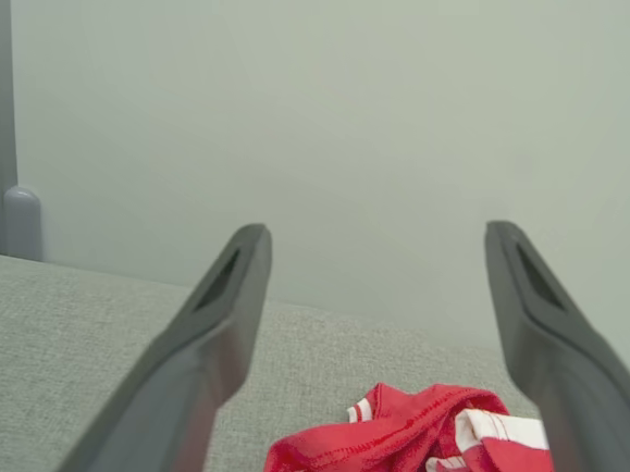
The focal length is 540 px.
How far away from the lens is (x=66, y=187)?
644mm

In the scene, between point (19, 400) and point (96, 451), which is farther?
point (19, 400)

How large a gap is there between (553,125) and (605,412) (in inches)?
23.06

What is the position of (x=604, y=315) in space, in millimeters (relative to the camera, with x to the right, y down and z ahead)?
(399, 111, 726)

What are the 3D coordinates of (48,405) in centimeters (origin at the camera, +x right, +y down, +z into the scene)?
(-13.4, 8.5, 28.7)

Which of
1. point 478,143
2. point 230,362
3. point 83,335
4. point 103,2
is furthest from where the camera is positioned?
point 478,143

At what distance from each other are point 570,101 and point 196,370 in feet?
1.95

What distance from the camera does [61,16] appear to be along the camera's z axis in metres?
0.54

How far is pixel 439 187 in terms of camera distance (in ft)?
2.06

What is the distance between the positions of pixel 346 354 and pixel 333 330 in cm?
2.5

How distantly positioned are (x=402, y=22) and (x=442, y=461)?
425mm

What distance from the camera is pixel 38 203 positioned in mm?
658

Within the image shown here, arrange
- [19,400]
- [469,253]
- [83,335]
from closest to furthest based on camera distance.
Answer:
[19,400]
[83,335]
[469,253]

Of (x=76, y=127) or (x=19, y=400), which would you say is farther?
(x=76, y=127)

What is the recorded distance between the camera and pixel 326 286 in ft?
2.33

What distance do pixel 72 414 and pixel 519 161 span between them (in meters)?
0.51

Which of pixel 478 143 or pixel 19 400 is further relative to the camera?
pixel 478 143

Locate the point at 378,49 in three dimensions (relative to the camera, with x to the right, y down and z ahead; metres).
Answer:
(0.065, -0.194, 0.544)

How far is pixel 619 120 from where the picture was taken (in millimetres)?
578

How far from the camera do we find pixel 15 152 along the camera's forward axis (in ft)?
2.04

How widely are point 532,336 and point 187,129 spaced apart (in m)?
0.56

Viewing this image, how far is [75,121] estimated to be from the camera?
1.963 ft

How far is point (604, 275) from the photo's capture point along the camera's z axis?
2.276 ft
